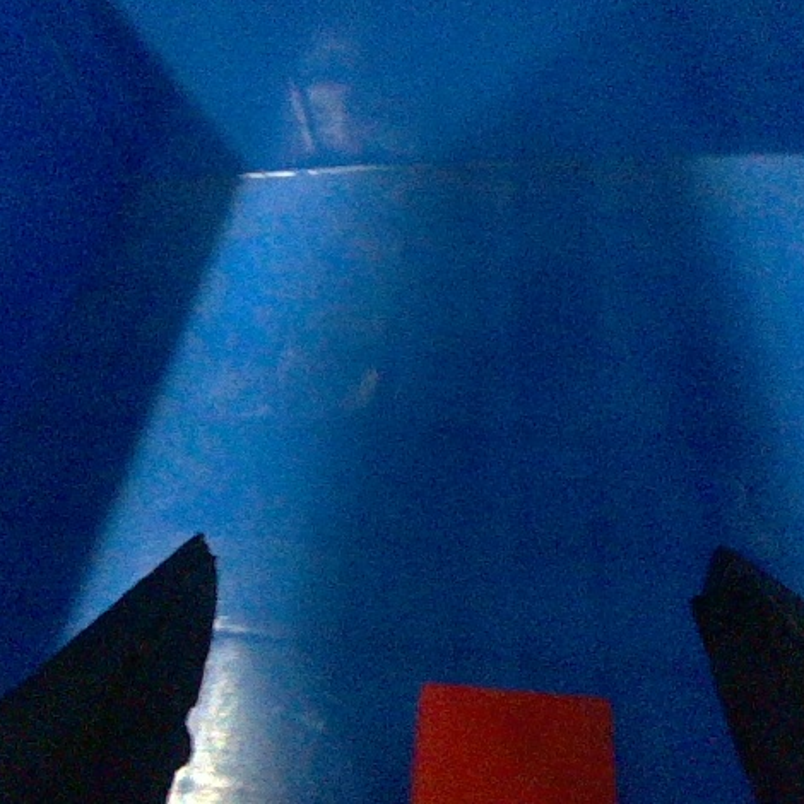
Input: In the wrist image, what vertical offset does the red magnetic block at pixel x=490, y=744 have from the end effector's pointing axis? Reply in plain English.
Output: Approximately 3.5cm down.
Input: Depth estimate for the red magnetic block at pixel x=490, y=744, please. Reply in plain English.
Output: Somewhere near 11.4cm.
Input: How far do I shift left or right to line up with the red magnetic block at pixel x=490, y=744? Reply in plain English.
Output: About 0.7cm right.
